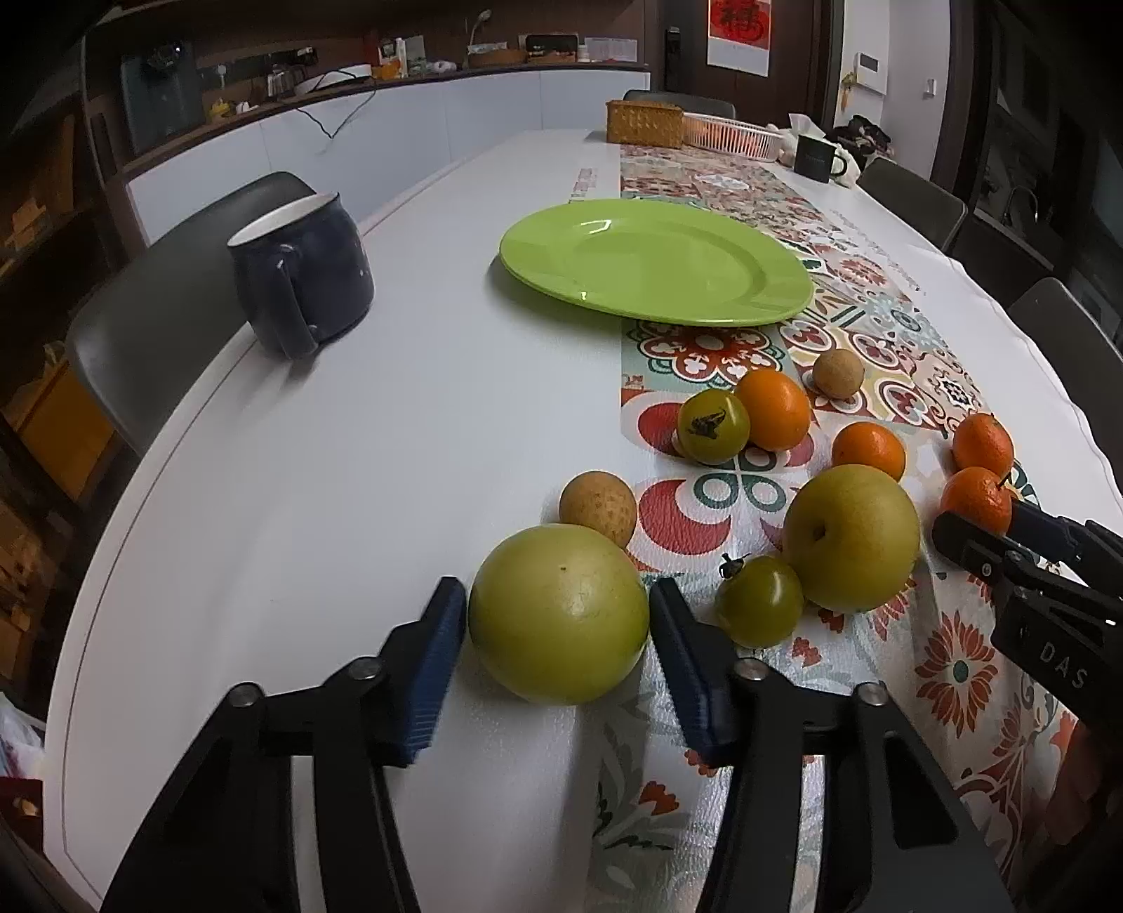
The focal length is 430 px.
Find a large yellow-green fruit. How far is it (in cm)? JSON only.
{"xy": [559, 615], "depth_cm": 9.2}
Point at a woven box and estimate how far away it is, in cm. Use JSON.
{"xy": [643, 123], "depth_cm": 64.4}
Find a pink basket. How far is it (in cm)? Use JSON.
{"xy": [731, 134], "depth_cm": 64.7}
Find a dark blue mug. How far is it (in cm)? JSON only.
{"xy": [302, 271], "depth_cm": 19.3}
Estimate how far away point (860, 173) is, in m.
0.656
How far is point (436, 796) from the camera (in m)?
0.098
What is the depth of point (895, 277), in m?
0.319
